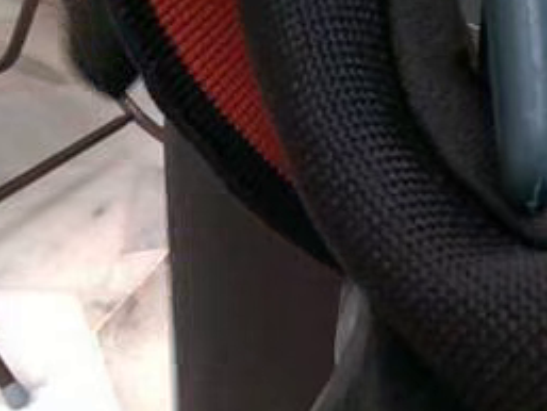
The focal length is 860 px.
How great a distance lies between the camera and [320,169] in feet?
0.225

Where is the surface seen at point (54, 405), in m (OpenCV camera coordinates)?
(-0.253, 0.233, 1.012)

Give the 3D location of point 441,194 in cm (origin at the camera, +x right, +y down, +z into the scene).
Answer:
(1.3, -0.1, 6.4)

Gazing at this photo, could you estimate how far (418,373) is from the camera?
62mm

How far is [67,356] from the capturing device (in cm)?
107.5

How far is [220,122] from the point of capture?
9.3 cm

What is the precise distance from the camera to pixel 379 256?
2.48 inches

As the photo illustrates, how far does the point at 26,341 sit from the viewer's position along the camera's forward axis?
1.092 meters

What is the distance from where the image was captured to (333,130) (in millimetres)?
69

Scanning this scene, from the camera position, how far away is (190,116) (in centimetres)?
9.6

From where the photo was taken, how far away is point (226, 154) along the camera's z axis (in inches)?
3.67

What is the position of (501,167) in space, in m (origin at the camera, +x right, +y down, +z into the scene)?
(0.017, -0.003, 0.065)
